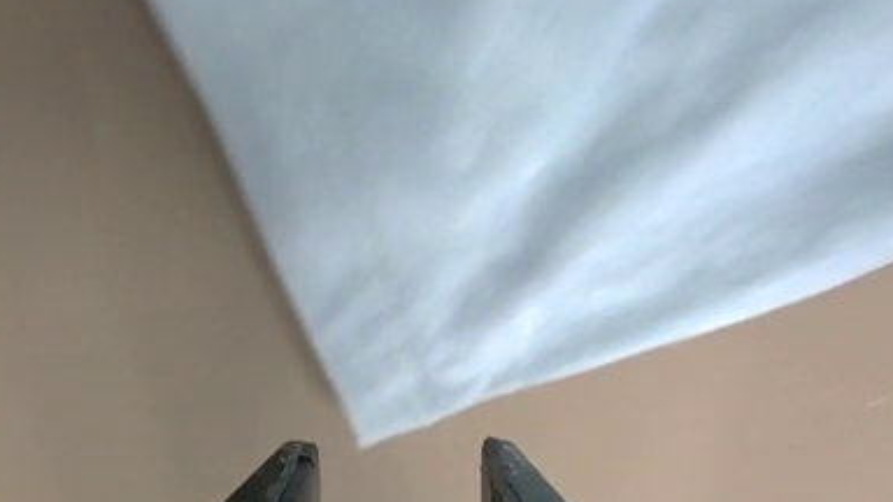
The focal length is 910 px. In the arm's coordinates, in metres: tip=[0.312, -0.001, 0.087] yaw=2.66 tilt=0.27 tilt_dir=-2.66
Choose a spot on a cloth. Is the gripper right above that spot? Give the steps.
Cloth: at (577, 75)
Going straight down, the gripper lands at: (355, 266)
Gap right in the image ≈ 0.048 m
Gap up in the image ≈ 0.036 m
Image right, in the arm's axes = (cos(yaw), sin(yaw)) = (cos(2.66), sin(2.66)) = (-0.886, 0.463)
Image up, in the arm's axes = (-sin(yaw), cos(yaw)) = (-0.463, -0.886)
Move = gap right * image right + gap up * image up = 0.048 * (-0.886, 0.463) + 0.036 * (-0.463, -0.886) = (-0.059, -0.010) m
Target = tip + move = (0.312, -0.001) + (-0.059, -0.010) = (0.253, -0.011) m
Length of the move = sqrt((-0.059)^2 + (-0.010)^2) = 0.060 m
Lined up (within 0.02 m)? 0.060 >= 0.02, so no
